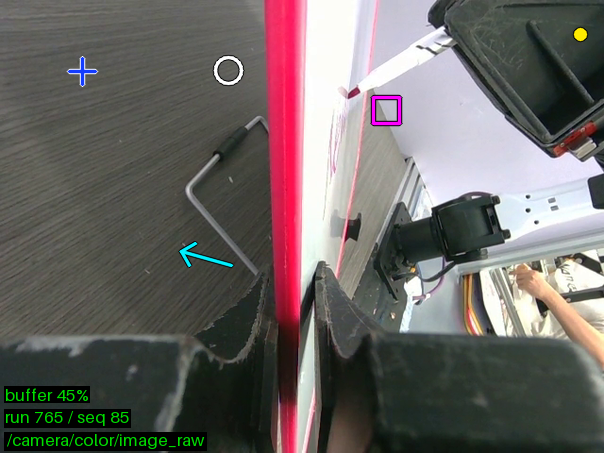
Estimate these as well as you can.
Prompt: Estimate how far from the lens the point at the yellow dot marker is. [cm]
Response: 16.0 centimetres

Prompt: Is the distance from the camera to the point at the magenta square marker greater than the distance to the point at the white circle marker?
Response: yes

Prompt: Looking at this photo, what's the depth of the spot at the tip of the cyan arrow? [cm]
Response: 25.1 centimetres

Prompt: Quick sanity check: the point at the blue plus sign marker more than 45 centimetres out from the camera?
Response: no

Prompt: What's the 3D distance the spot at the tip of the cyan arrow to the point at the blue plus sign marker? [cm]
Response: 12.8 centimetres

